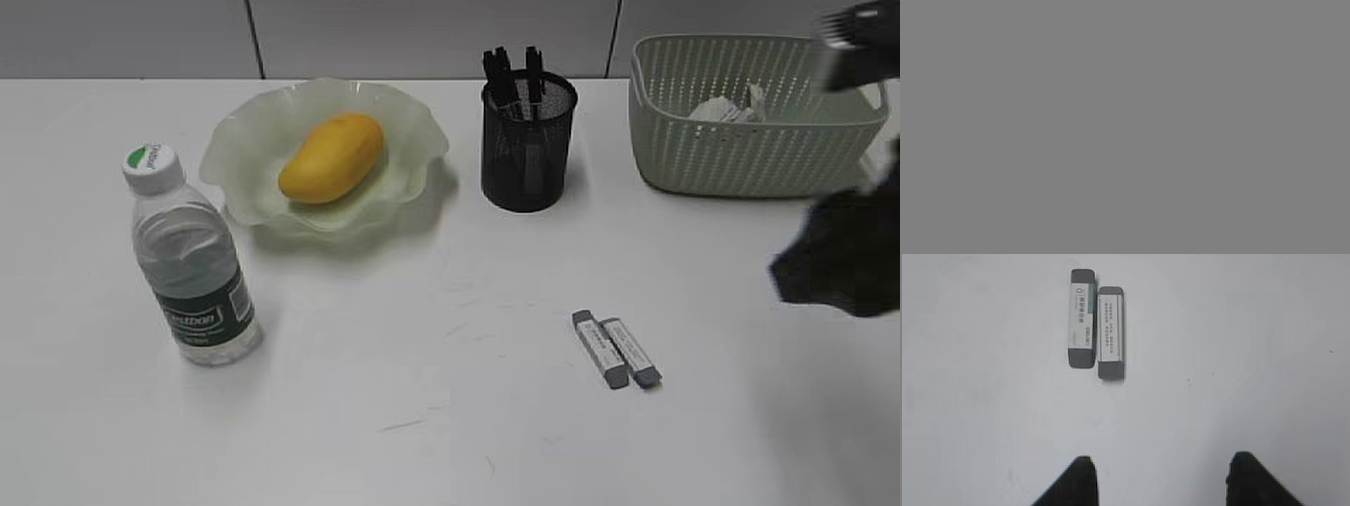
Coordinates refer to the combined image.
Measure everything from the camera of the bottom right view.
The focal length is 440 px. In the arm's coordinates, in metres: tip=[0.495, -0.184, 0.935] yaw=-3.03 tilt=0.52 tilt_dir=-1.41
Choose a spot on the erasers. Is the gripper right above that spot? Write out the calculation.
Erasers: pixel (1111, 332)
Spot straight below the gripper: (1168, 460)
Error right in the image ≈ -0.033 m
Error up in the image ≈ 0.078 m
Image right, in the arm's axes = (cos(yaw), sin(yaw)) = (cos(-3.03), sin(-3.03)) = (-0.994, -0.111)
Image up, in the arm's axes = (-sin(yaw), cos(yaw)) = (0.111, -0.994)
Move = error right · image right + error up · image up = -0.033 · (-0.994, -0.111) + 0.078 · (0.111, -0.994) = (0.041, -0.074) m
Target = tip + move = (0.495, -0.184) + (0.041, -0.074) = (0.536, -0.258) m
Distance to move = √(0.041² + (-0.074)²) = 0.085 m
Lined up (within 0.02 m)? 0.085 ≥ 0.02, so no
